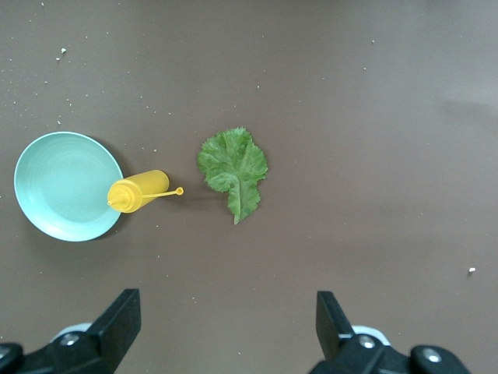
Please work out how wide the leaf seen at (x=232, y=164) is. Roughly 10.6 cm
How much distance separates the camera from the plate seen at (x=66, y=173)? Roughly 54.8 cm
